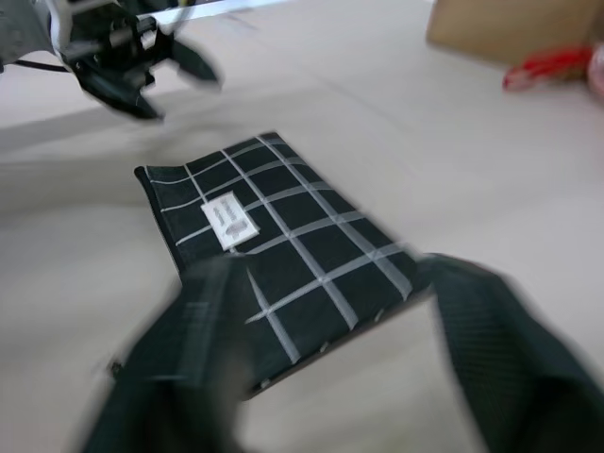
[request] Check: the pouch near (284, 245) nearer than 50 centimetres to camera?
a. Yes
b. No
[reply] a
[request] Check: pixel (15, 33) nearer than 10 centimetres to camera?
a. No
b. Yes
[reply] a
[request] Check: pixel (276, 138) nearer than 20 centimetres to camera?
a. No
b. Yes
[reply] a
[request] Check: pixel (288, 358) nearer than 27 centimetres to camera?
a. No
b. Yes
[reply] b
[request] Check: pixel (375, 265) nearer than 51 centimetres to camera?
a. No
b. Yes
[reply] b
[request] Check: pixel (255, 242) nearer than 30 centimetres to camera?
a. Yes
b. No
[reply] a
